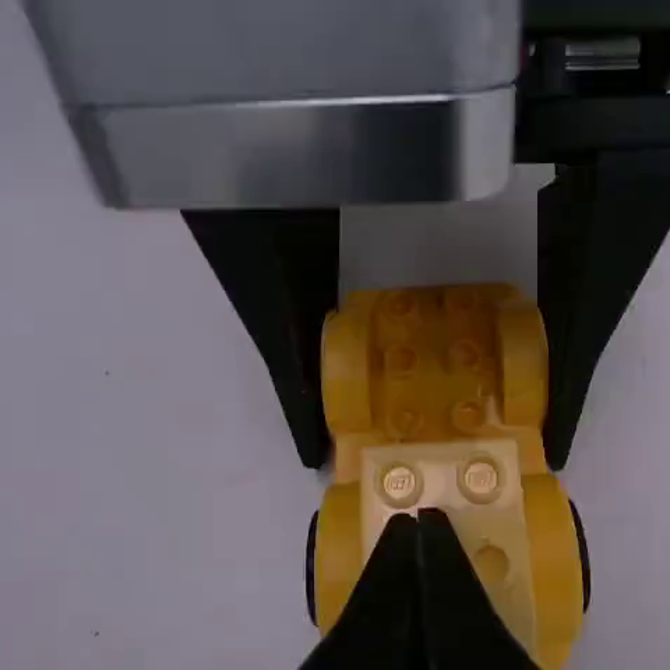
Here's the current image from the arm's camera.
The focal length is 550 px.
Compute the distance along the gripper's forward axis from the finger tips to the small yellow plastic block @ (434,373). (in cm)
4.7cm

